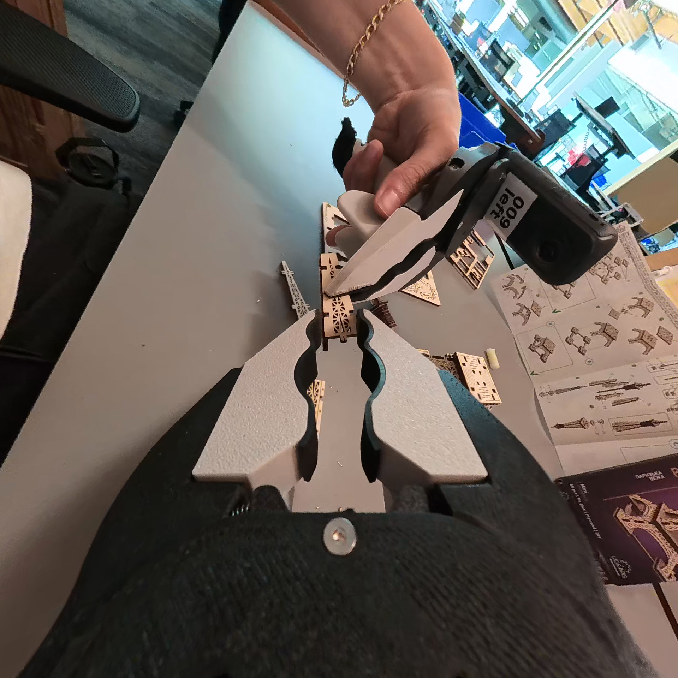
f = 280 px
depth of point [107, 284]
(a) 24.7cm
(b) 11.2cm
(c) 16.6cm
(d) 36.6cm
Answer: c
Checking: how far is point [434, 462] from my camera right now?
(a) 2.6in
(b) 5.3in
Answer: a
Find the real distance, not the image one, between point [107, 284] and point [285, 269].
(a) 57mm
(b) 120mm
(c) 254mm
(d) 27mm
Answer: b
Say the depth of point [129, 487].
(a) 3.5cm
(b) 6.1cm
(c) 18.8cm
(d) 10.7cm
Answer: b
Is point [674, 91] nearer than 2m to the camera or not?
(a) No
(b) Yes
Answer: a
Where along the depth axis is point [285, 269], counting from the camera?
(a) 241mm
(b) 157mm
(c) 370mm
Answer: a
